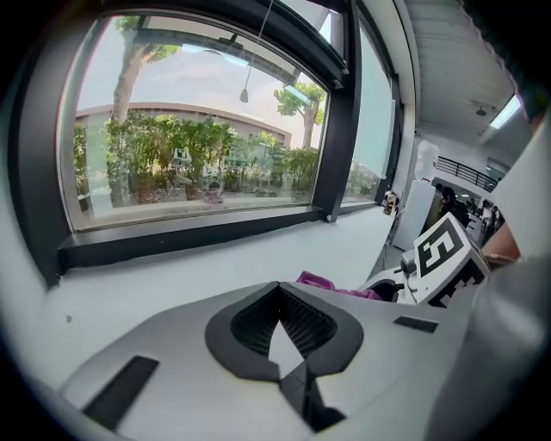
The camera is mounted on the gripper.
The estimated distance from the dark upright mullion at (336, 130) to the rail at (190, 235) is 64 cm.
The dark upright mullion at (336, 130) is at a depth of 47 cm.
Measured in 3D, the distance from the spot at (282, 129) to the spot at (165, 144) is 36 cm.
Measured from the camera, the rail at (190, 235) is 26 cm away.
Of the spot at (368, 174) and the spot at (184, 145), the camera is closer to the spot at (184, 145).
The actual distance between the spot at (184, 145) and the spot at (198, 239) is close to 23 cm.
